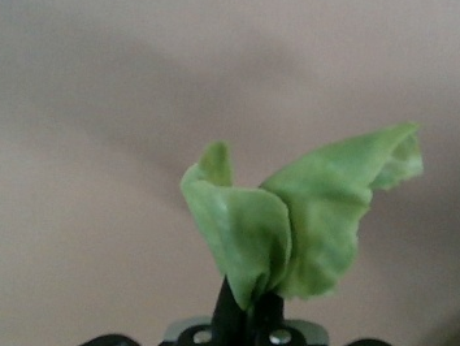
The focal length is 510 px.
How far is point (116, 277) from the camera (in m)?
0.288
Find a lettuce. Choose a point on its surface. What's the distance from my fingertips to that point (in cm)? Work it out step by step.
Where the fingertips would meet: at (254, 314), depth ≈ 16.4 cm
Lettuce: at (280, 236), depth ≈ 13.0 cm
Forward = object depth - fingertip depth = 13.0 - 16.4 = -3.4 cm
Right of the fingertips ≈ 0.9 cm
Down from the fingertips ≈ -3.3 cm
Total distance = sqrt(forward^2 + right^2 + down^2) = sqrt((-3.4)^2 + 0.9^2 + (-3.3)^2) = 4.8 cm
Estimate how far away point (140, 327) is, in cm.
29.7
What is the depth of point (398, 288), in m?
0.269
